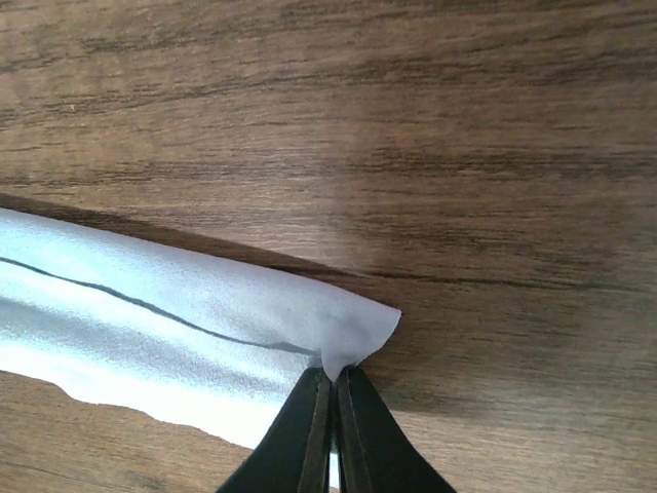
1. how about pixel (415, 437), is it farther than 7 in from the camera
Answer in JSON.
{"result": false}
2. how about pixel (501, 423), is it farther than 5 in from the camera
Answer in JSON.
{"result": false}
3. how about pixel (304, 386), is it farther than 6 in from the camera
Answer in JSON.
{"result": false}
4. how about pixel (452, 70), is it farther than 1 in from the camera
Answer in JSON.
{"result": true}
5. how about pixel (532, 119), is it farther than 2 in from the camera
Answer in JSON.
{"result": true}
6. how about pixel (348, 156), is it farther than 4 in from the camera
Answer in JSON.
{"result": false}
